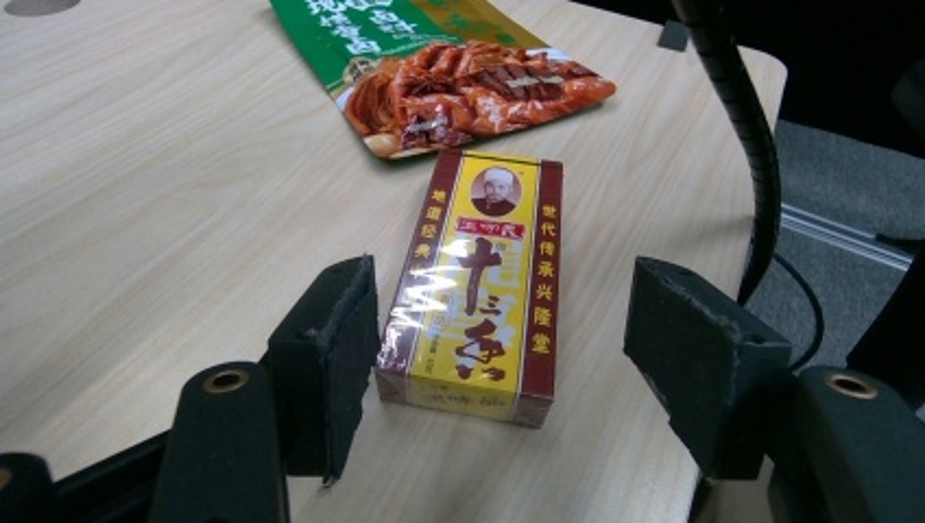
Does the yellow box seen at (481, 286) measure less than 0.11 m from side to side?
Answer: Yep.
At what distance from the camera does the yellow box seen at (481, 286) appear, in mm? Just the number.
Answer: 173
